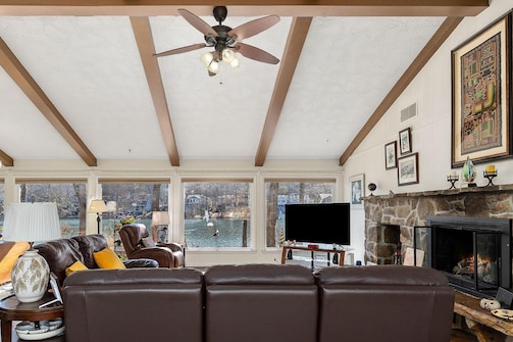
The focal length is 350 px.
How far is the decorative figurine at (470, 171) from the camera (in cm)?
342.6
